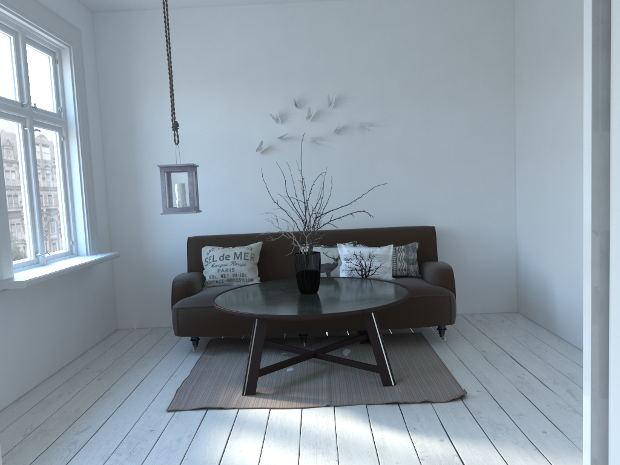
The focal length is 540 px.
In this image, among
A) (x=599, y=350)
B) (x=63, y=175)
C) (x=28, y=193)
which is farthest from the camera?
(x=63, y=175)

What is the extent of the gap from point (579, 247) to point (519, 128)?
1.41 metres

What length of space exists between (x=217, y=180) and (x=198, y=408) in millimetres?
2349

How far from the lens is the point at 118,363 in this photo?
3877 mm

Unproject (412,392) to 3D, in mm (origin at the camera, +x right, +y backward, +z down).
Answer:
(583, -3066, 855)

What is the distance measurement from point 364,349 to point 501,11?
3.13 m

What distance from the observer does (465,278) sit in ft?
15.9

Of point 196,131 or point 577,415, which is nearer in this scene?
point 577,415

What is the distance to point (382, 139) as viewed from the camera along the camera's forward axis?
187 inches

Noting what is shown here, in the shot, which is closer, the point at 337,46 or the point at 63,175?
the point at 63,175

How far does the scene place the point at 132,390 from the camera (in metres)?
3.32

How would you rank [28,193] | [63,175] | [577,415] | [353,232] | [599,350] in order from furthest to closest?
[353,232], [63,175], [28,193], [577,415], [599,350]

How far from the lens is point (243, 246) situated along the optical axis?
177 inches

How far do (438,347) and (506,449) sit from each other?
1.54 m

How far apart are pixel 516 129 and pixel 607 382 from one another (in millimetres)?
3995

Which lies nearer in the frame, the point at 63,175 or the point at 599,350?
the point at 599,350

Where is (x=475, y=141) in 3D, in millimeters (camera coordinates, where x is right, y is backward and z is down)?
(1464, -4748, -888)

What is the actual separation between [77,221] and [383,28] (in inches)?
119

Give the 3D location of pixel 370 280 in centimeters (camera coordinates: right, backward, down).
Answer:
(45, -399, 28)

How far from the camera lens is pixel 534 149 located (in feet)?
14.2

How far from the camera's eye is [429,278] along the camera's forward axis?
164 inches

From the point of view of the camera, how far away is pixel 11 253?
317cm

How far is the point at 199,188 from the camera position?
480 cm
